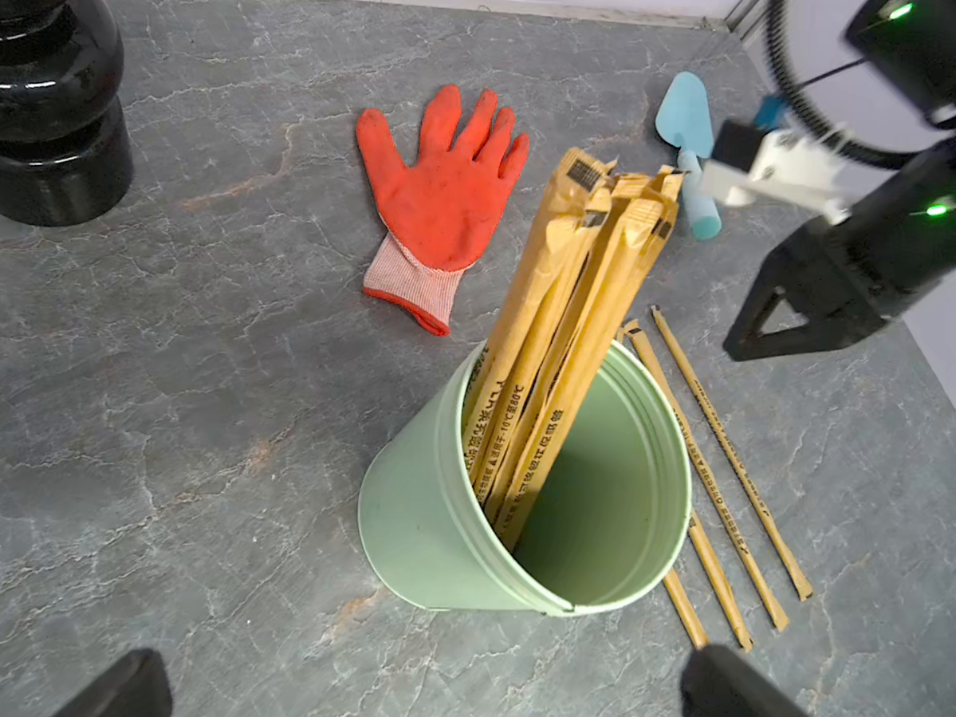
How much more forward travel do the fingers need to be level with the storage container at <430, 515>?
~0.100 m.
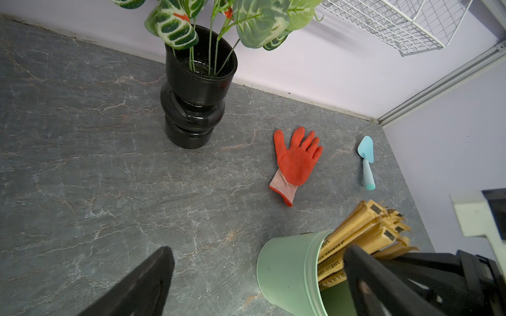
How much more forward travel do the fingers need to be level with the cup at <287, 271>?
~0.087 m.
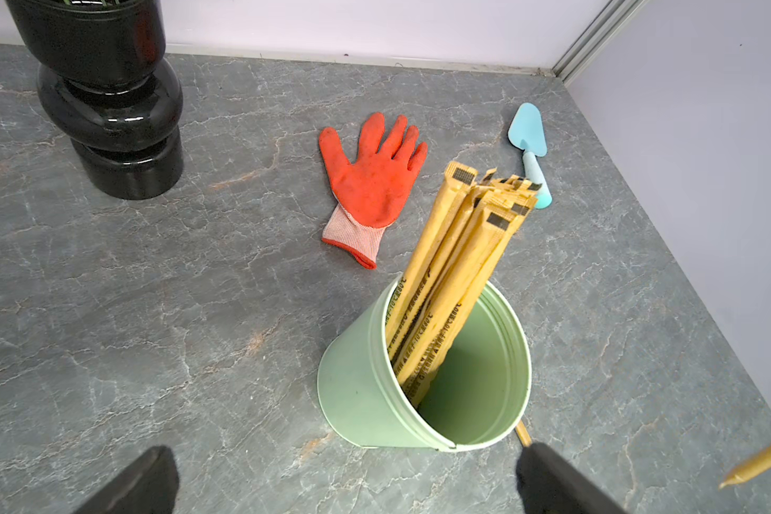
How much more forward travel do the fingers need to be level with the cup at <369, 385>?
~0.099 m.
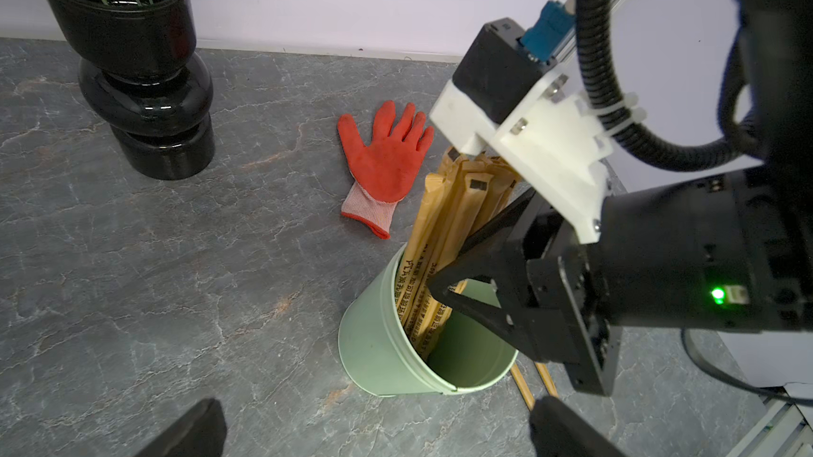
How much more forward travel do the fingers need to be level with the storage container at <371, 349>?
~0.121 m.
